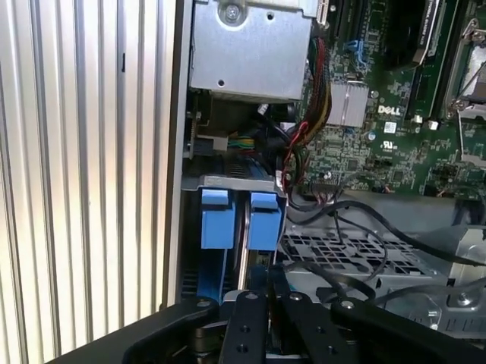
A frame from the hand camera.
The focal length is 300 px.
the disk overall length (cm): 3.9
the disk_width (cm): 2.0
